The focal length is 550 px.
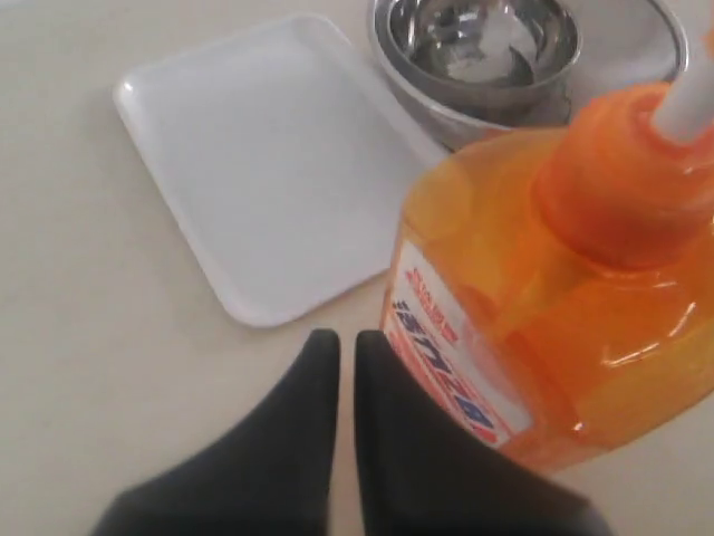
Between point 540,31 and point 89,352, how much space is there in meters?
0.37

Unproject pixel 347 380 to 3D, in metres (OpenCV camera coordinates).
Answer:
(-0.001, 0.026, 0.104)

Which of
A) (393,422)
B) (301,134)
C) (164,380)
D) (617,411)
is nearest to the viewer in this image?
(393,422)

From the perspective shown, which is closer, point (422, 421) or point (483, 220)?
point (422, 421)

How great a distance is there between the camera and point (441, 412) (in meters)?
0.08

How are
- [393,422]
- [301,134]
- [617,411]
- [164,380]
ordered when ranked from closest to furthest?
[393,422] → [617,411] → [164,380] → [301,134]

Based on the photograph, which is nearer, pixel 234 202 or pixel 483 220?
pixel 483 220

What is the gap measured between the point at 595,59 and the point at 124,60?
38.7cm

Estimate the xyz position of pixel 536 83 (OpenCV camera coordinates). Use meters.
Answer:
(0.126, -0.111, 0.384)

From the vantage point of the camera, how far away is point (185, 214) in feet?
1.29

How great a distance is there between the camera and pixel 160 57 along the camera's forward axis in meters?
0.49

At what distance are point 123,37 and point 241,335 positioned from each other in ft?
1.05

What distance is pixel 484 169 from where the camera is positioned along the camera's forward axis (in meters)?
0.17

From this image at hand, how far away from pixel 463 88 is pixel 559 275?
238 mm

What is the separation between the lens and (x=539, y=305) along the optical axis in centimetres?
14.3

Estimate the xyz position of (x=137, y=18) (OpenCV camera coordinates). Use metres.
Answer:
(-0.202, -0.209, 0.516)

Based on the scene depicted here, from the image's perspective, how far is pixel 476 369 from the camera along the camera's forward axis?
0.16 meters

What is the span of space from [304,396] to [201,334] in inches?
10.89

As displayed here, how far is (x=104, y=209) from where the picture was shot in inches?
15.60

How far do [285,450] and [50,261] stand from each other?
1.188ft

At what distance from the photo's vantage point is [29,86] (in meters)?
0.47

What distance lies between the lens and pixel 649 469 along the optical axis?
0.994 ft

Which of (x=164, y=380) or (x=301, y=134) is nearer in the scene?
(x=164, y=380)
